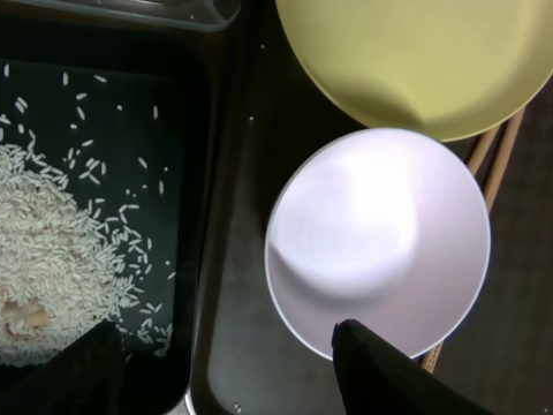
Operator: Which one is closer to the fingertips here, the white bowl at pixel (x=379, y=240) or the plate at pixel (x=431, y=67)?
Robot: The white bowl
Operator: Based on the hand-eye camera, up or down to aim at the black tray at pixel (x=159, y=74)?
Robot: Up
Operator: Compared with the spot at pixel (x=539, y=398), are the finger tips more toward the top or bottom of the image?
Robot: Top
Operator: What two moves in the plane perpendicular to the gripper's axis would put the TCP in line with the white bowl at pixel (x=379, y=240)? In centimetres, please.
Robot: Right 9.6 centimeters; down 4.7 centimeters
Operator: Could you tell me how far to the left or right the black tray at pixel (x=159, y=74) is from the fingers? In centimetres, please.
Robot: Left 3.6 centimeters
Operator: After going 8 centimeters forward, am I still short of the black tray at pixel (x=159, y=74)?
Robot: Yes
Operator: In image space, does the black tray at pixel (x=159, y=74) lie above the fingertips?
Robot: Yes
